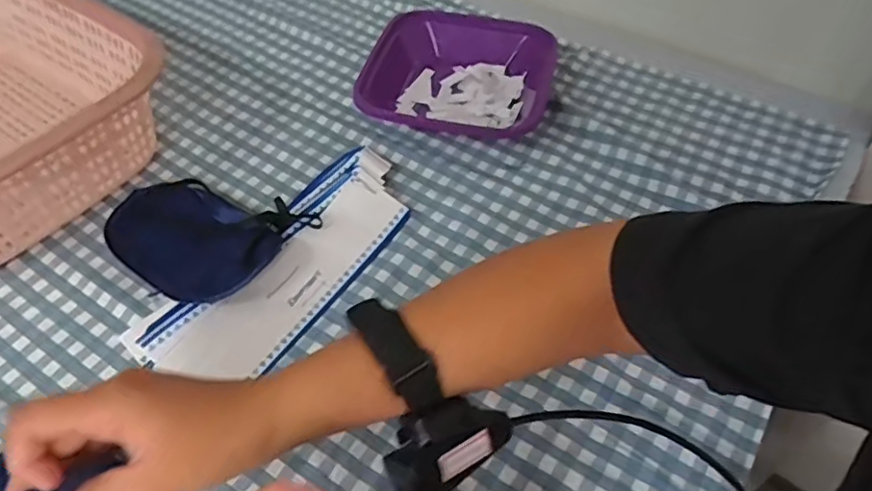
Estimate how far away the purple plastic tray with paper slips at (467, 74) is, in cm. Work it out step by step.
Edges: (365, 61), (551, 92)
Physical size ≈ 19.5 cm
Size in pixels = √((551 - 365)² + (92 - 61)²) = 189 px
Focal length ≈ 630 px
Distance = focal length × physical size / size in pixels = 630 × 19.5 / 189 = 65.0 cm
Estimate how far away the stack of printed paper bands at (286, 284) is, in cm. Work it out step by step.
Edges: (144, 365), (391, 164)
Physical size ≈ 25.9 cm
Size in pixels = √((391 - 144)² + (365 - 164)²) = 318 px
Distance = focal length × physical size / size in pixels = 630 × 25.9 / 318 = 51.3 cm
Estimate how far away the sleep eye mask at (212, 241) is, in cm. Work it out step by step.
Edges: (104, 238), (321, 220)
Physical size ≈ 18.0 cm
Size in pixels = √((321 - 104)² + (238 - 220)²) = 218 px
Distance = focal length × physical size / size in pixels = 630 × 18.0 / 218 = 52.0 cm
